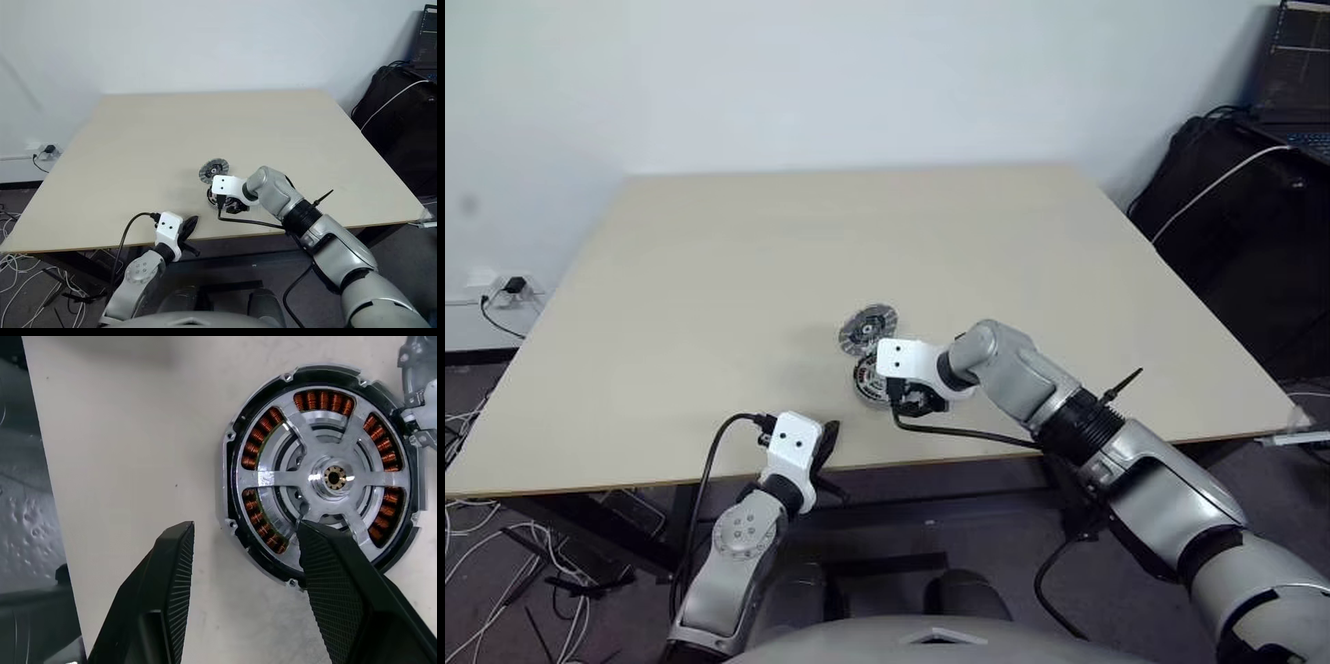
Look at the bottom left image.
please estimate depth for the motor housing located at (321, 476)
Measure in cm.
11.3
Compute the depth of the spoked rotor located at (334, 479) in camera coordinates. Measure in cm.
11.5
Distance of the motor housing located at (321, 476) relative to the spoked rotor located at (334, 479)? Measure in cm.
0.7
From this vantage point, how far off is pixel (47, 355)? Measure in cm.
12.7
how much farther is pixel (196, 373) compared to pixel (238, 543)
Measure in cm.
2.2
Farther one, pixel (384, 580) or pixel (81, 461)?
pixel (81, 461)
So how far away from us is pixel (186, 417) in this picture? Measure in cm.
13.4
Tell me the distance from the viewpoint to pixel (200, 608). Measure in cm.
13.0
